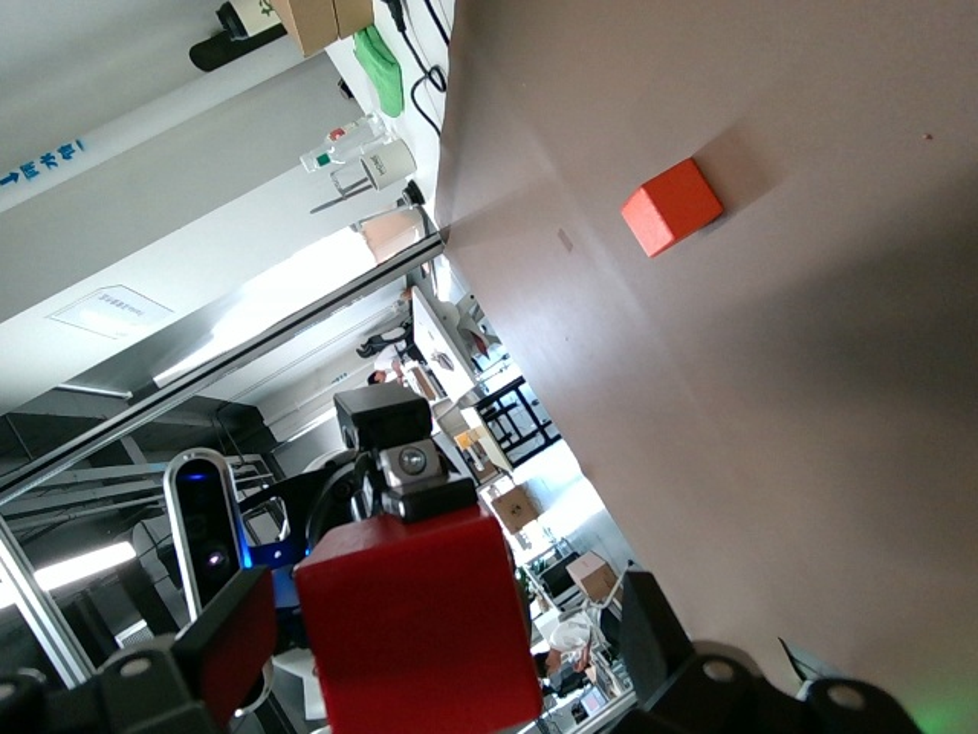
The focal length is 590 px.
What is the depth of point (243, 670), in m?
0.13
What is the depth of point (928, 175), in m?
0.30
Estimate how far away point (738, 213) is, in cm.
43.9
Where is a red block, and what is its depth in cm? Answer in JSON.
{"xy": [674, 202], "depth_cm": 44.4}
